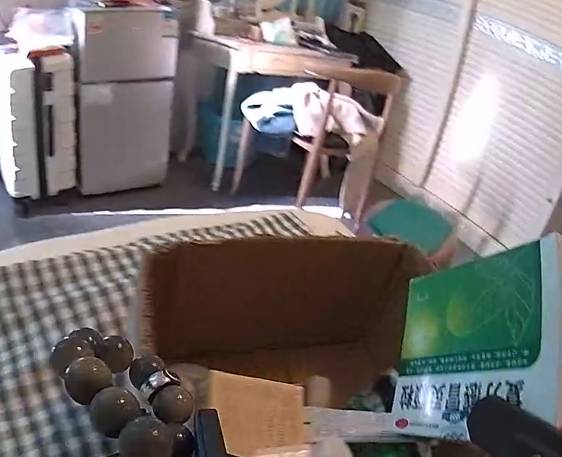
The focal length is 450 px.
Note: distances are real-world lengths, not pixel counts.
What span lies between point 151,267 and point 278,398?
136mm

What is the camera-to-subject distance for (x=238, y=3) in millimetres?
1978

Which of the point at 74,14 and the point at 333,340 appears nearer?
the point at 333,340

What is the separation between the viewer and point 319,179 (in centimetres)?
241.3

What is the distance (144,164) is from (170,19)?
64.7cm

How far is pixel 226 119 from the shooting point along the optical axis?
6.291 ft

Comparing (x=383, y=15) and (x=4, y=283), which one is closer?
(x=4, y=283)

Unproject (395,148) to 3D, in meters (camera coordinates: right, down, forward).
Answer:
(0.686, -0.480, 2.554)

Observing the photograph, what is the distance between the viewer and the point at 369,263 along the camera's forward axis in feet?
1.399

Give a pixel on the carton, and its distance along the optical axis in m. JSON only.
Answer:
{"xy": [279, 300], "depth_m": 0.416}

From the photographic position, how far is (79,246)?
0.505 meters

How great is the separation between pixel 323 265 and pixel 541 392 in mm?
285

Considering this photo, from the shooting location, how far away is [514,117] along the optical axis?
1974 millimetres

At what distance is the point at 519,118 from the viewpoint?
6.403 ft

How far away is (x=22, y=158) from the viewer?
1.478 m

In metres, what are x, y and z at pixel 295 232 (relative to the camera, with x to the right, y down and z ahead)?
(0.021, 0.006, 0.666)

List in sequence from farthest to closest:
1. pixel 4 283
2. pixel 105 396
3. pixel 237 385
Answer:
pixel 4 283 → pixel 237 385 → pixel 105 396

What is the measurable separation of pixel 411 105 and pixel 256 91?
3.183 feet
